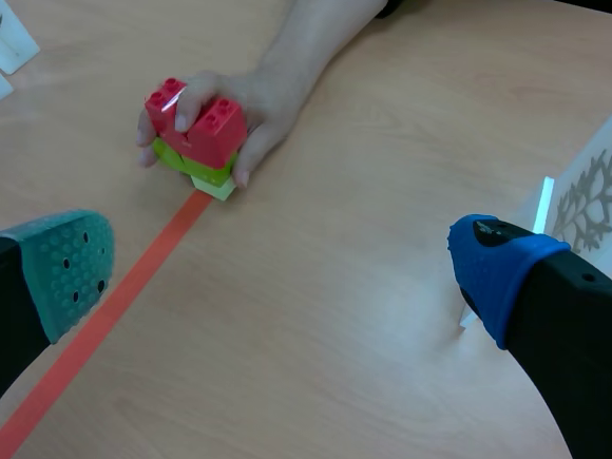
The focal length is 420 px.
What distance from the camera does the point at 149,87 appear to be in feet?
1.50

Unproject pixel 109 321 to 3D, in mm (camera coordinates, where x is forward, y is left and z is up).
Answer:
(328, 154, -72)

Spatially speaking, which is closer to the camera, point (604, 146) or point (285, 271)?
point (604, 146)

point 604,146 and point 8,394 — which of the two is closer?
point 604,146

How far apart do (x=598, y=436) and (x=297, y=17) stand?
42.4 centimetres

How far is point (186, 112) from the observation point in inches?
11.45

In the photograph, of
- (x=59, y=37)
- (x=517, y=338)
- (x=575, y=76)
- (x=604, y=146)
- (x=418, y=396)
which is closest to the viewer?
(x=517, y=338)

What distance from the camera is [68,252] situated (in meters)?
0.10

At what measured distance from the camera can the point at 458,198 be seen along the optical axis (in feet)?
1.21

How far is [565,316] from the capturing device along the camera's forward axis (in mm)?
73

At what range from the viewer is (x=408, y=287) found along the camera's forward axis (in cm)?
33.2

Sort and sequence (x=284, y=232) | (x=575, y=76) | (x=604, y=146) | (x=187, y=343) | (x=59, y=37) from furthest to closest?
(x=59, y=37)
(x=575, y=76)
(x=284, y=232)
(x=187, y=343)
(x=604, y=146)

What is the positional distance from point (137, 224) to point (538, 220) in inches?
12.47

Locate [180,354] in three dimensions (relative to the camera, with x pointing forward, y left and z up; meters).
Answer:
(0.314, 0.094, -0.093)

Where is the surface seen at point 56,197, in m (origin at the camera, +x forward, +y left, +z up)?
(0.389, 0.232, 0.030)

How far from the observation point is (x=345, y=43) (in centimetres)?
43.7

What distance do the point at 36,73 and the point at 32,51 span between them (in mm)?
31

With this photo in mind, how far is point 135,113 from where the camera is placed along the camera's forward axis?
17.24 inches

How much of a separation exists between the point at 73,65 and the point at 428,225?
440 mm

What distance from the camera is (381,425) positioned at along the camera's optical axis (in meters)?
0.28

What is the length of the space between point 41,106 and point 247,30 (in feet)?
0.81

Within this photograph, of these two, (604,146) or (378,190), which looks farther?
(378,190)

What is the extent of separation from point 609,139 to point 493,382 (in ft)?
0.59
